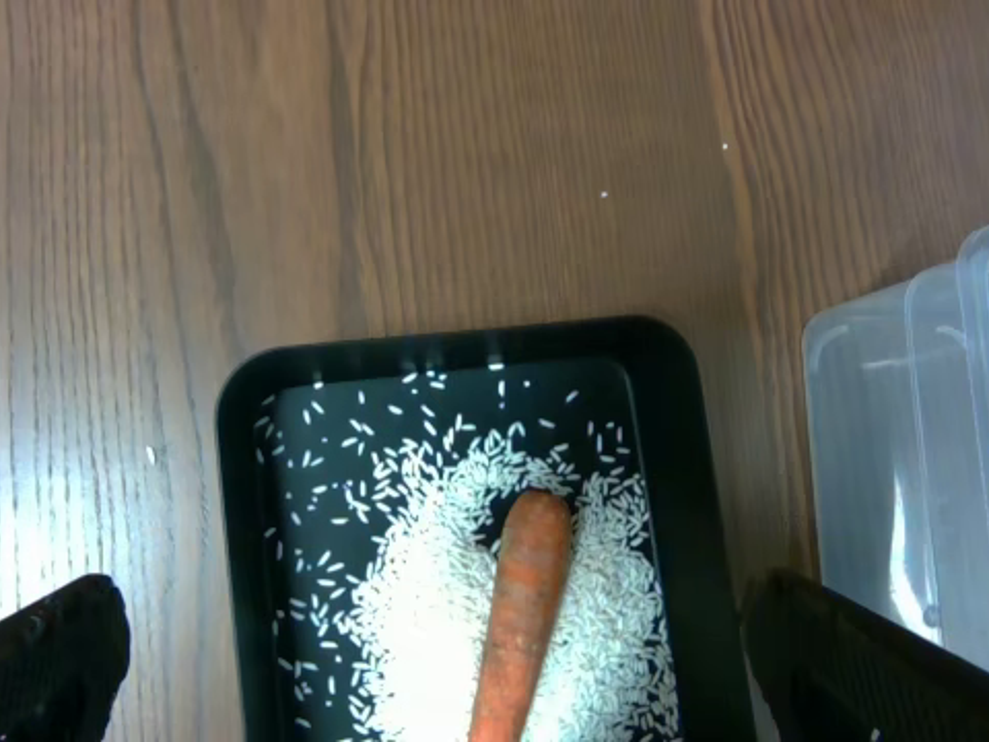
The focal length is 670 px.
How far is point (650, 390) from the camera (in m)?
0.294
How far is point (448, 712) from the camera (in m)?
0.272
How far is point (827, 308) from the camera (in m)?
0.332
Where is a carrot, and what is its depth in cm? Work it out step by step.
Position in the image: (538, 524)
Edges: (490, 613), (553, 624)
Apparent size = sqrt((553 - 490)^2 + (624 - 613)^2) = 64 px
Real size ≈ 2.6 cm
Distance = focal length * real size / apparent size = 670 * 2.6 / 64 = 27.2 cm
